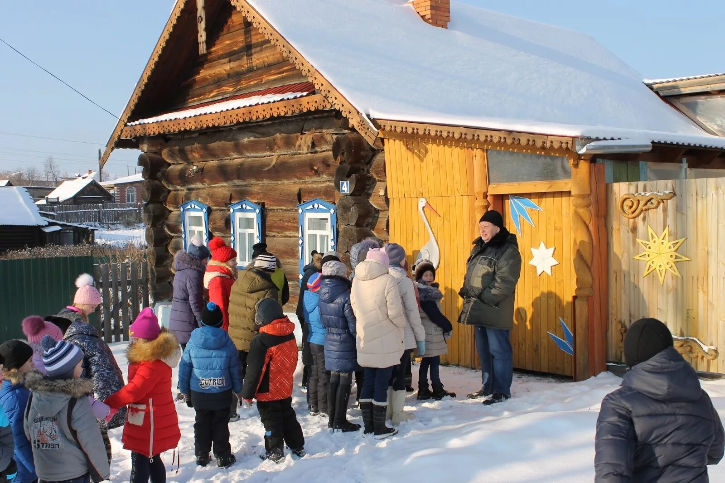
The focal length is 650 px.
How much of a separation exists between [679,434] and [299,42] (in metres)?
7.76

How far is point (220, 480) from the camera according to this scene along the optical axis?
486 cm

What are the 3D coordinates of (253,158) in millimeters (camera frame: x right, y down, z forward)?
(-1854, -1415, 10977)

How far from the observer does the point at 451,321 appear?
7977 mm

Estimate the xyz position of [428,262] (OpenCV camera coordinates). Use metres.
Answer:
(0.67, 0.21, 6.54)

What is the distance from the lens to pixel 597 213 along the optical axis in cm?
655

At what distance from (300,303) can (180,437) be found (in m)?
2.06

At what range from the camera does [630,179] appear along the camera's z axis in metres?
7.07

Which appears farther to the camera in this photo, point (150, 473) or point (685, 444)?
point (150, 473)

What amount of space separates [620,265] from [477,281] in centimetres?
151

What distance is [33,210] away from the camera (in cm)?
2914

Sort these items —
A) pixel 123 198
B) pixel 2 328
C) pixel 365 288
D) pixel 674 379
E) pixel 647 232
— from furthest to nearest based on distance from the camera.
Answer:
pixel 123 198 → pixel 2 328 → pixel 647 232 → pixel 365 288 → pixel 674 379

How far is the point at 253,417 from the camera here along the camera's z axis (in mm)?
6359

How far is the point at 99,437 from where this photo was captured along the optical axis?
3920 mm

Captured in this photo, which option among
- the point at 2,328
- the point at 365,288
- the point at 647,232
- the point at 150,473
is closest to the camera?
the point at 150,473

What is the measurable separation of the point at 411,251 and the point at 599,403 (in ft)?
11.0

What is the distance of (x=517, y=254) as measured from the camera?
6129mm

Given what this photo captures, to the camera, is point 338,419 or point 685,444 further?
point 338,419

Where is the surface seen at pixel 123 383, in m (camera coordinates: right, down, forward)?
(-1.76, 1.05, 4.74)

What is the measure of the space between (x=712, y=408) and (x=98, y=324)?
1145cm

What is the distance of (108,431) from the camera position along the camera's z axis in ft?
20.1

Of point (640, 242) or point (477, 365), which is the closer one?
point (640, 242)

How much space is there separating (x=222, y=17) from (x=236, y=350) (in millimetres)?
8327
